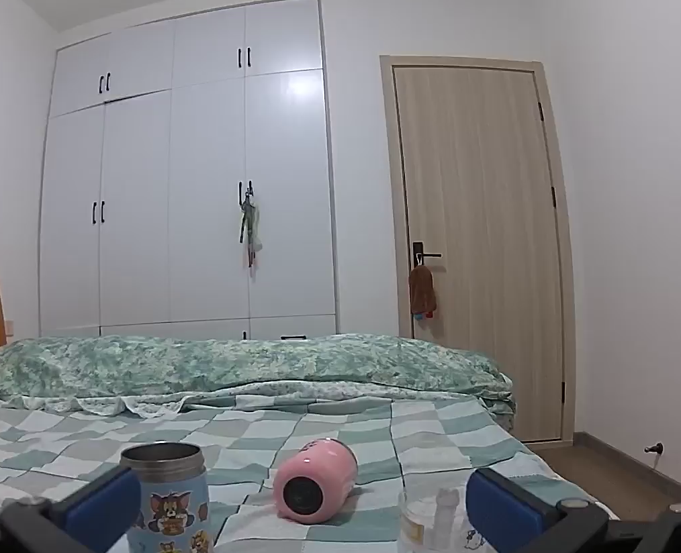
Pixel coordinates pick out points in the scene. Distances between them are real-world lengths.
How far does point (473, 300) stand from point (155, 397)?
5.498ft

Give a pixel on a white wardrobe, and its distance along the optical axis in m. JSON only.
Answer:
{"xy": [183, 191], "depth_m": 2.538}

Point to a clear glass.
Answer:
(438,540)

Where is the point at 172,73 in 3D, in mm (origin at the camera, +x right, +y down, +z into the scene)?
(-937, -1204, 2607)

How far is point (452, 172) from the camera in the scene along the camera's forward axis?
248.6 centimetres

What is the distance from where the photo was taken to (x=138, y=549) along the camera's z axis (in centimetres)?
36.2

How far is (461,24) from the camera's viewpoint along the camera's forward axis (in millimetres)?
2561

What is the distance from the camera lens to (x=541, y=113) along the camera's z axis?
8.171 feet

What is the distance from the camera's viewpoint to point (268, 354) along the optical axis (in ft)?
4.305

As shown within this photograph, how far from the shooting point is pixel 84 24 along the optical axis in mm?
2694

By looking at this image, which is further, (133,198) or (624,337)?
(133,198)

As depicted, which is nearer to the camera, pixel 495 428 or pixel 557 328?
pixel 495 428

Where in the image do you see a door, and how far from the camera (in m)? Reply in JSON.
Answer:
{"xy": [479, 245], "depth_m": 2.447}

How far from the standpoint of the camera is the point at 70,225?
256.5 centimetres

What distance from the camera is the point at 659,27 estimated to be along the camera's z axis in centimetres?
140.5

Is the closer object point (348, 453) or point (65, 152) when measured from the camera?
point (348, 453)

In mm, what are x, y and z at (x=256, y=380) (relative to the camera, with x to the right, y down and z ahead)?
(-210, 259, 1225)

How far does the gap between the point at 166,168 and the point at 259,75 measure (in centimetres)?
71.8

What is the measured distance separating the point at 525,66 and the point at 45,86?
285.7cm

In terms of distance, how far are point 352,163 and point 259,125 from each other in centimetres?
53.4
